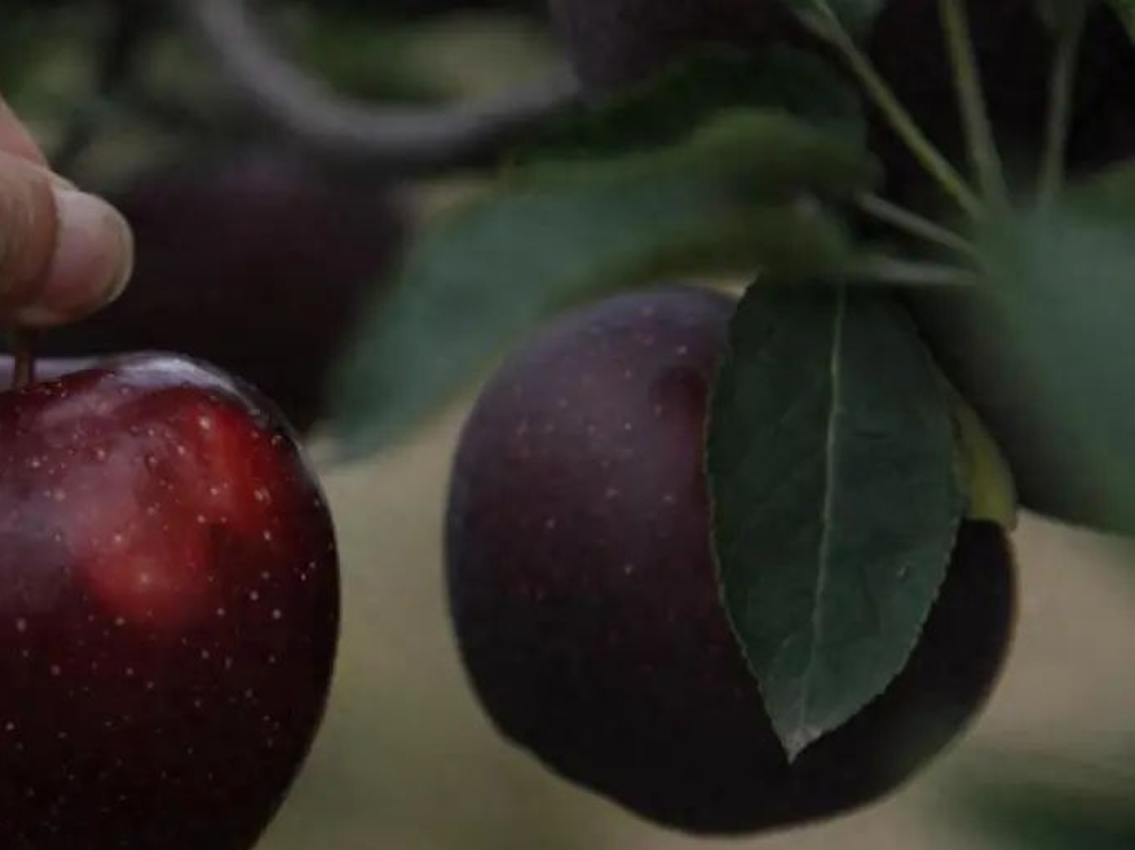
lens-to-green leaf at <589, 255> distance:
44.8 centimeters.
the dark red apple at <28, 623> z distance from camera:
52.7 centimeters.
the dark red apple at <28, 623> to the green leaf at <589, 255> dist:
11.2 centimeters.
